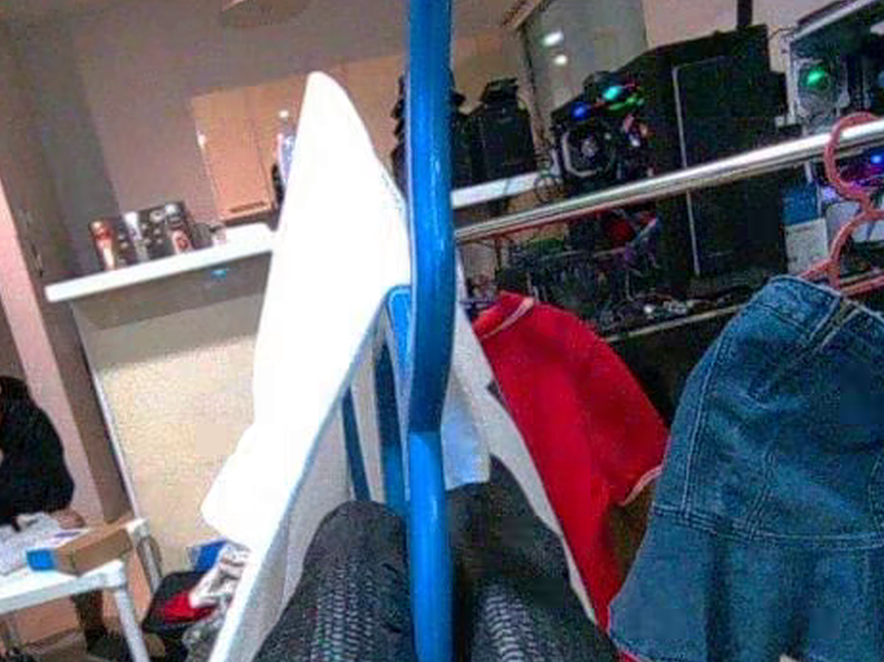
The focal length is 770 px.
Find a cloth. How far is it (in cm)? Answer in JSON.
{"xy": [802, 540], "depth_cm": 65.4}
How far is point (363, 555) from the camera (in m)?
0.074
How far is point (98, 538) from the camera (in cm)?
150.4
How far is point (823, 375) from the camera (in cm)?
60.6
